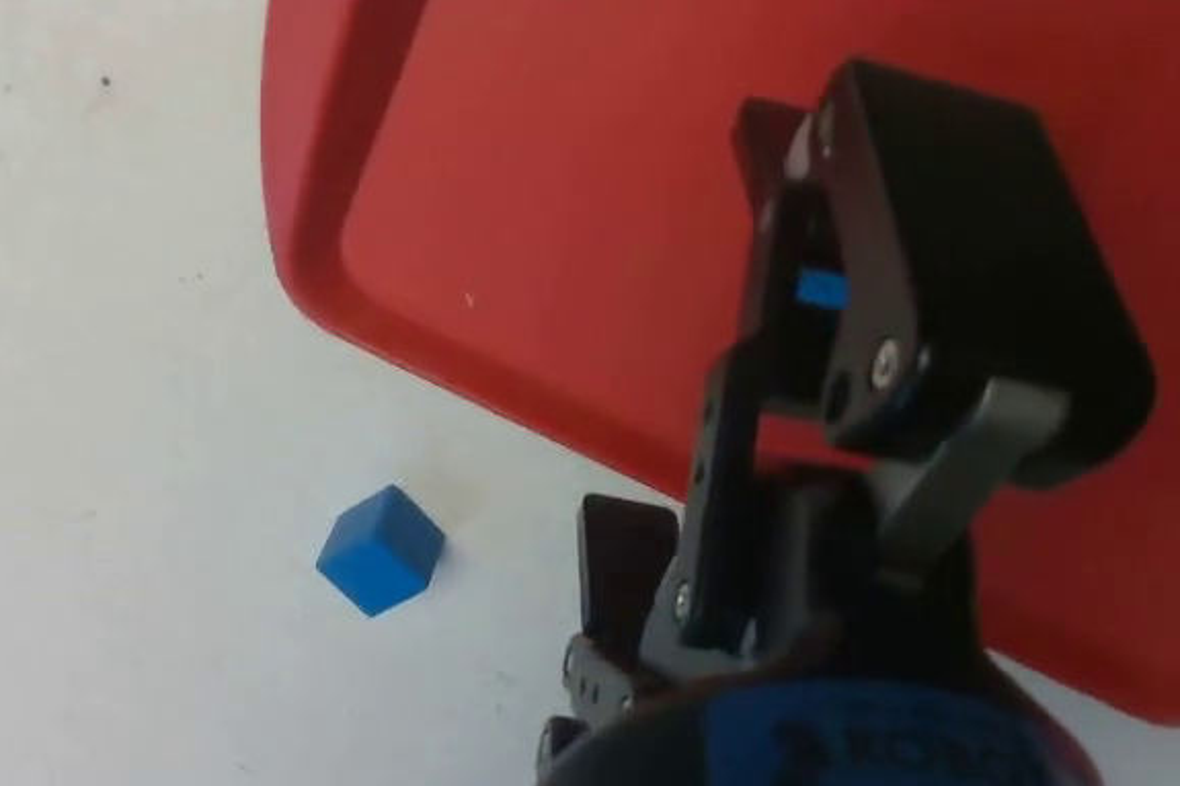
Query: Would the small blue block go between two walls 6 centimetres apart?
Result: yes
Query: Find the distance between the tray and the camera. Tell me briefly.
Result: Approximately 36.7 centimetres.
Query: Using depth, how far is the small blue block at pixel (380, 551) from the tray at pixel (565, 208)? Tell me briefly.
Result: I'd say 13.1 centimetres.
